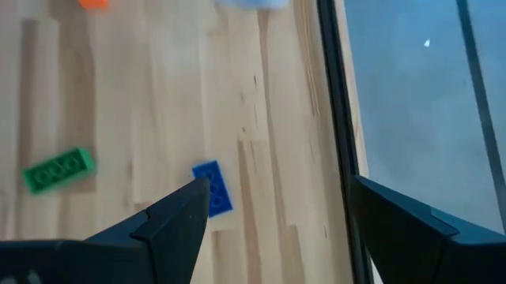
1. How far left/right must the TCP travel to sit in line with the green block at (69, 166)?
Estimate: 23.0 cm to the left.
2. The blue block at (206, 170) right of the gripper?
Nope.
3. what depth is the blue block at (206, 170) at
Approximately 31.7 cm.
4. how far do I still have to push forward to be even with the green block at (69, 166)
The green block at (69, 166) is 17.0 cm ahead.
